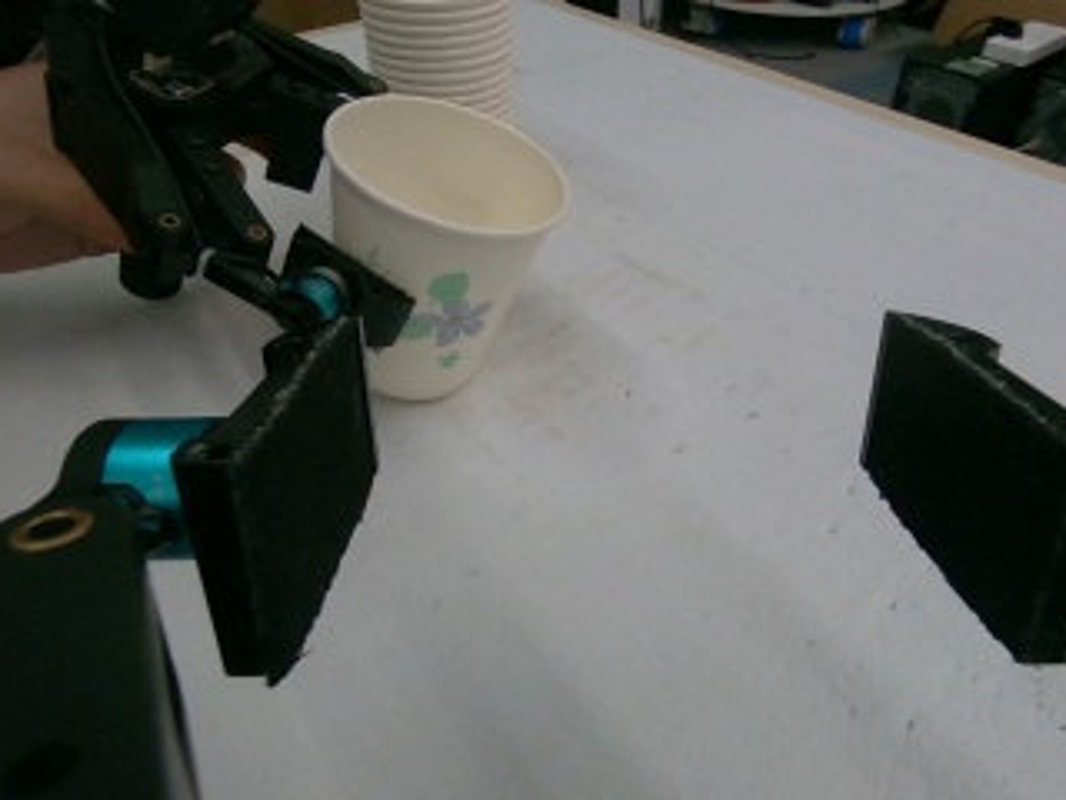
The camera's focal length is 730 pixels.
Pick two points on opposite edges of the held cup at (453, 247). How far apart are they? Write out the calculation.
True size ≈ 9.7 cm
Endpoints: (440, 100), (466, 382)
Size in the image = sqrt((466 - 440)^2 + (382 - 100)^2) = 283 px
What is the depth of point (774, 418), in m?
0.25
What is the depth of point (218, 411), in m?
0.26
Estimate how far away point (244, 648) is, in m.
0.07
